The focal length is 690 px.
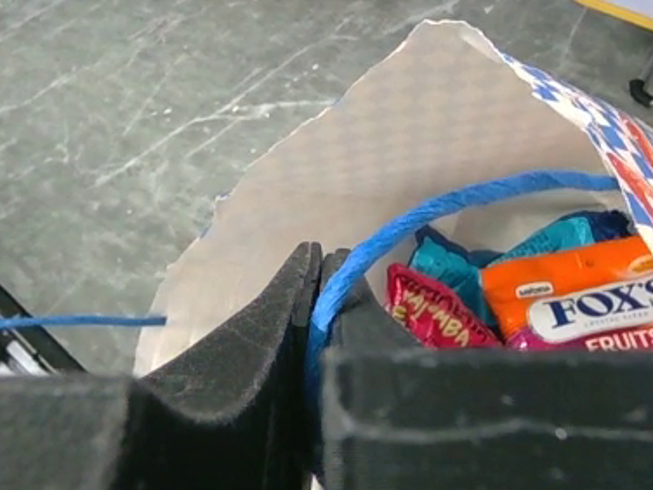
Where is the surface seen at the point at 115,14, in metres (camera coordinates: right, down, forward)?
(-0.217, -0.237, 0.689)

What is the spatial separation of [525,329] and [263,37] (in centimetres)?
37.5

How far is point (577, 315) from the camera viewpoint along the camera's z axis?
1.362 feet

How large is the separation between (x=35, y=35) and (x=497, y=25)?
472 millimetres

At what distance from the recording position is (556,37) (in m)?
0.57

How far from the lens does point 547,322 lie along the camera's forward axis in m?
0.42

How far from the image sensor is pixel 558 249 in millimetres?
455

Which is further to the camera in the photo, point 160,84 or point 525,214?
point 160,84

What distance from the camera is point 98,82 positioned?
26.08 inches

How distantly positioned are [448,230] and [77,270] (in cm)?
31.6

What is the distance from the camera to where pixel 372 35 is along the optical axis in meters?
0.61

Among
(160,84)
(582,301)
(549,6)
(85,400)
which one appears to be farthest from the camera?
(160,84)

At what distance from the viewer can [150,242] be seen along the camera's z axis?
1.929 feet

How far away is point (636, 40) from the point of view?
55.0cm

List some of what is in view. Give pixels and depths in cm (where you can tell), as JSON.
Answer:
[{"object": "red packet", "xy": [435, 317], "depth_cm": 42.7}, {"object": "orange packet", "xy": [582, 308], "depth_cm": 41.8}, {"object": "paper bag", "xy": [391, 136]}]

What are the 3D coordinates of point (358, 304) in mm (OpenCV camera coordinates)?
(5, 10, 115)

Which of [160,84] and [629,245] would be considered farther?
[160,84]

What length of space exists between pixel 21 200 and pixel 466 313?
0.43 m
